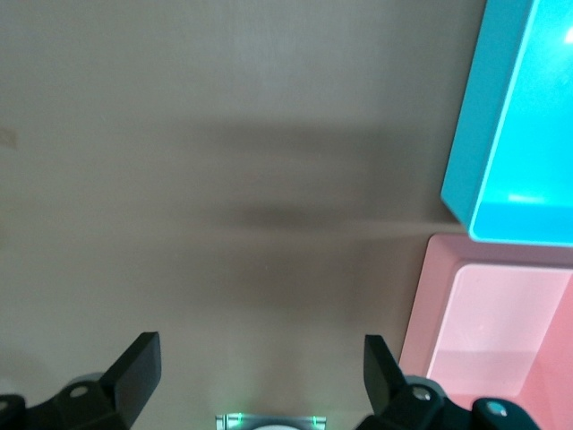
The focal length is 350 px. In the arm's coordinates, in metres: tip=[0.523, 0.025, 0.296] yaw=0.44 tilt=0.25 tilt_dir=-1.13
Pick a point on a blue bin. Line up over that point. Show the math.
Blue bin: pixel (508, 183)
Spot straight below the gripper: (277, 180)
Gap right in the image ≈ 0.299 m
Gap up in the image ≈ -0.006 m
Image right, in the arm's axes = (cos(yaw), sin(yaw)) = (cos(0.44), sin(0.44)) = (0.905, 0.426)
Image up, in the arm's axes = (-sin(yaw), cos(yaw)) = (-0.426, 0.905)
Move = gap right * image right + gap up * image up = 0.299 * (0.905, 0.426) + (-0.006) * (-0.426, 0.905) = (0.273, 0.122) m
Target = tip + move = (0.523, 0.025) + (0.273, 0.122) = (0.796, 0.147) m
Distance to move = sqrt(0.273^2 + 0.122^2) = 0.299 m
Lined up already (within 0.02 m)? 0.299 >= 0.02, so no
